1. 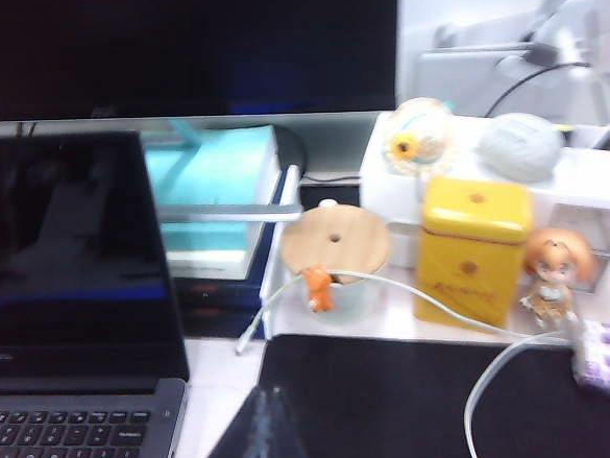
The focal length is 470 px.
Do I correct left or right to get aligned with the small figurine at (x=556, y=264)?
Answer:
right
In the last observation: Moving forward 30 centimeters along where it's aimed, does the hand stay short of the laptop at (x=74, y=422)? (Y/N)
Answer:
N
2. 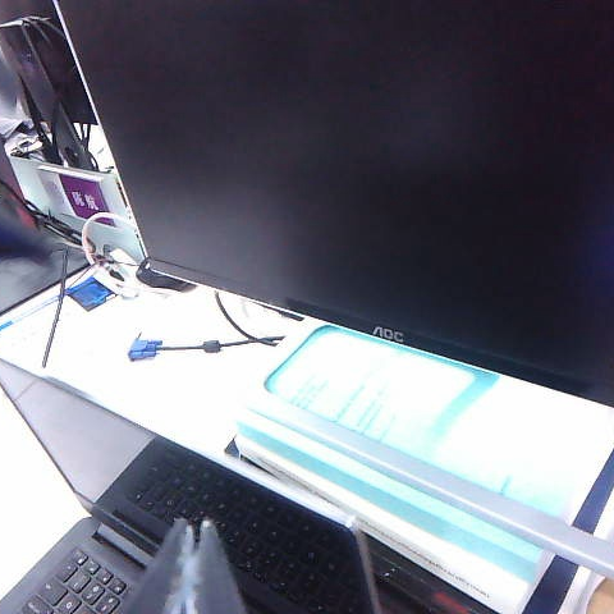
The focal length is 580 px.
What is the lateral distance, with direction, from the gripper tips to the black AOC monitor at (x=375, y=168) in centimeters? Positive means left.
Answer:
-7.3
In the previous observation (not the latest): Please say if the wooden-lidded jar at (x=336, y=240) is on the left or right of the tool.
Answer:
right
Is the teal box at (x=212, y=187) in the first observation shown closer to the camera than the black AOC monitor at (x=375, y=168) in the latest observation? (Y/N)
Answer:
N
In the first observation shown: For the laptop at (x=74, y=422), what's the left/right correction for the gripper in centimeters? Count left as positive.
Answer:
18.9
